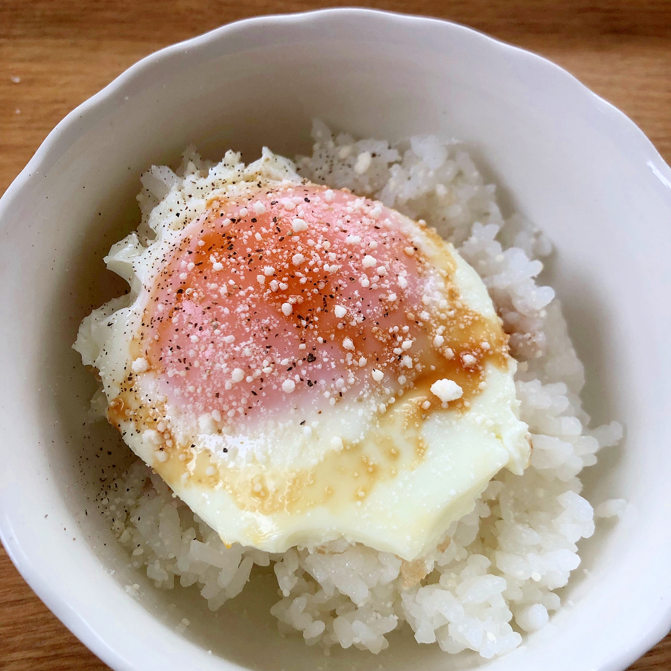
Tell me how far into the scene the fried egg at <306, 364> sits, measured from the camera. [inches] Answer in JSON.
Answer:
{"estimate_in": 6.6}
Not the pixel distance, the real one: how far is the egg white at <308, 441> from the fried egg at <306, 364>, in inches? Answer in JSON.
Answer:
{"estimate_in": 0.6}
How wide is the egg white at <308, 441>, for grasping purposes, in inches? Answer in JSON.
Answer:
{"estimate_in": 3.3}
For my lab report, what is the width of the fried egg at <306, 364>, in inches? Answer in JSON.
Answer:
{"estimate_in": 3.6}
